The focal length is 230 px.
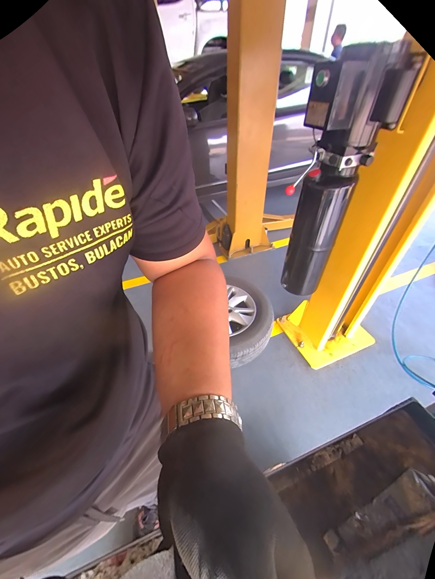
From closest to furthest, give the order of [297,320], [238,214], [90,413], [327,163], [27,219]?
[27,219] < [90,413] < [327,163] < [297,320] < [238,214]

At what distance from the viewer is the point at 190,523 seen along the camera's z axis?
0.118m

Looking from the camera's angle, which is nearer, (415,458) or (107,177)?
(107,177)

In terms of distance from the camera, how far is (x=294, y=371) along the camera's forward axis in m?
1.303

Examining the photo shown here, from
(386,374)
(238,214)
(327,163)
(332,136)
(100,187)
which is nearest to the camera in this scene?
(100,187)

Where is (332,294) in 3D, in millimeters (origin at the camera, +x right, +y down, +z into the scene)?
(715, 29, 1432)

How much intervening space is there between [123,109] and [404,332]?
1891 mm

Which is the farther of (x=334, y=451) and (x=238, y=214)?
(x=238, y=214)

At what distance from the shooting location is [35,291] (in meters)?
0.152

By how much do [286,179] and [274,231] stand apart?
1.940 feet

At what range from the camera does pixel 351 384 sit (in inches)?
46.45

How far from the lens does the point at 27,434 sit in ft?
0.627

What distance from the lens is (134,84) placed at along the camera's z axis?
14.7 centimetres

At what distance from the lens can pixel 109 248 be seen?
0.181 m

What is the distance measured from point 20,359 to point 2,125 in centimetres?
14.9

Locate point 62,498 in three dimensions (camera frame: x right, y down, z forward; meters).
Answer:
(-0.183, 0.248, 0.272)

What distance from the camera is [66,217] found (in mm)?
150

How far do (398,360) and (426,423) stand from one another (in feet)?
3.549

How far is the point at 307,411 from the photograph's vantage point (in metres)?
1.096

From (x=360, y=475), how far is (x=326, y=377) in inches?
38.45

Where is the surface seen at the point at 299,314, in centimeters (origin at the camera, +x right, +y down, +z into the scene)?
(52.4, 16.1, 146.0)

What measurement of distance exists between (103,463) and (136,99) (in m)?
0.421

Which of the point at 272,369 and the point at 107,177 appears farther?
the point at 272,369
